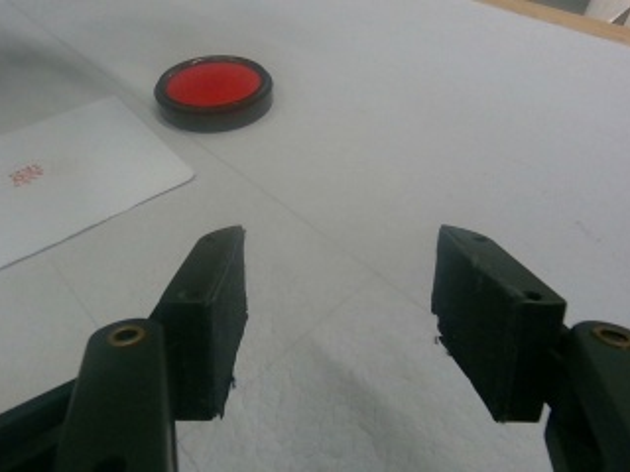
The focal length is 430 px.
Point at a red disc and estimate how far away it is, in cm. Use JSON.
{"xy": [211, 83], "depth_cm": 25.2}
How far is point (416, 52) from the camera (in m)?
0.304
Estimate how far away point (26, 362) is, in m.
0.145
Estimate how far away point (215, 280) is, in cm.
7.7
